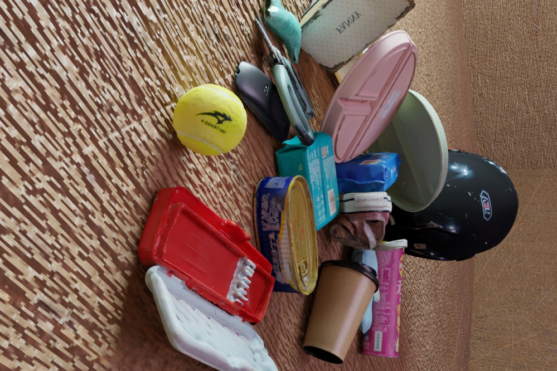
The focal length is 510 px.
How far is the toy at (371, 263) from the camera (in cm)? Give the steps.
Edge pixels: (356, 249), (365, 333)
Actual size across the line of sight ≈ 14.7 cm
Size in the image = sqrt((365 - 356)^2 + (333 - 249)^2) = 84 px
Distance from the camera = focal length * actual size / size in the image = 510 * 14.7 / 84 = 89.2 cm
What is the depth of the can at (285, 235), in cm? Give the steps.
Edge pixels: (281, 177), (290, 292)
Actual size across the line of sight ≈ 14.1 cm
Size in the image = sqrt((290 - 281)^2 + (292 - 177)^2) = 115 px
Distance from the camera = focal length * actual size / size in the image = 510 * 14.1 / 115 = 62.5 cm
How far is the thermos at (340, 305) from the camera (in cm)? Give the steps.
Edge pixels: (352, 260), (330, 362)
Actual size across the line of sight ≈ 15.1 cm
Size in the image = sqrt((352 - 330)^2 + (362 - 260)^2) = 104 px
Distance from the camera = focal length * actual size / size in the image = 510 * 15.1 / 104 = 74.0 cm
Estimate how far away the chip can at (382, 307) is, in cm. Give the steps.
Edge pixels: (388, 241), (379, 355)
Actual size across the line of sight ≈ 21.8 cm
Size in the image = sqrt((388 - 379)^2 + (355 - 241)^2) = 114 px
Distance from the camera = focal length * actual size / size in the image = 510 * 21.8 / 114 = 97.5 cm
